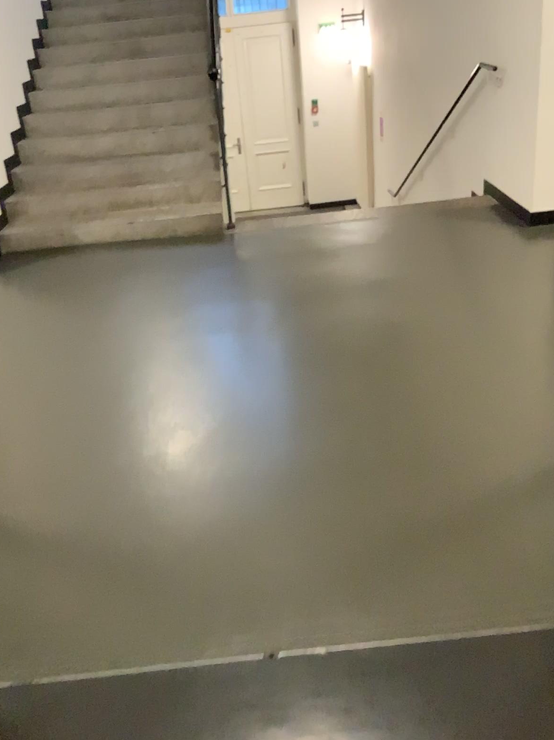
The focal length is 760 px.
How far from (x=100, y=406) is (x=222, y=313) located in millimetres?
999

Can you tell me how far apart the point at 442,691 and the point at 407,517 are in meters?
0.63

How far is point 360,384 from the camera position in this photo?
308 cm

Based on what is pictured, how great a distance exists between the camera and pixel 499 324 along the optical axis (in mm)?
3459

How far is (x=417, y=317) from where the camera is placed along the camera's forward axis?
11.9 feet

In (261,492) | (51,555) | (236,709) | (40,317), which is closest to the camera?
(236,709)

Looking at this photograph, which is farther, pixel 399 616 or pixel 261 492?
pixel 261 492

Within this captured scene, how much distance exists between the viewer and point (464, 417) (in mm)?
2789

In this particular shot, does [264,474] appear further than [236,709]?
Yes

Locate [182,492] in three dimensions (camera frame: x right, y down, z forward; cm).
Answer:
(-31, 40, 252)

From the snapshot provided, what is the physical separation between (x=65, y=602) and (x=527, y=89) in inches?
160

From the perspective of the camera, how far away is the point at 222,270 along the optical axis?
4.50 meters

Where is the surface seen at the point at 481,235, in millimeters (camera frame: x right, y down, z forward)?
(1260, -827, 4678)

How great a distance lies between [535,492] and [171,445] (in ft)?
4.11

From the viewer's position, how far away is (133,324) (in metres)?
3.84

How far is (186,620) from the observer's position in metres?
2.00

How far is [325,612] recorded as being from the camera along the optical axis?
198cm

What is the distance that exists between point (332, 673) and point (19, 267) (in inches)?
150

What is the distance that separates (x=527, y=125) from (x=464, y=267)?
1.17 m

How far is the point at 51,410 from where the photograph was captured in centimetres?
309

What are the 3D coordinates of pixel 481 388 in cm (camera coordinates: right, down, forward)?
(79, 7, 296)

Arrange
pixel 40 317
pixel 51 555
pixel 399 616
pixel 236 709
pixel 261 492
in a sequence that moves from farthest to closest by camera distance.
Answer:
pixel 40 317
pixel 261 492
pixel 51 555
pixel 399 616
pixel 236 709
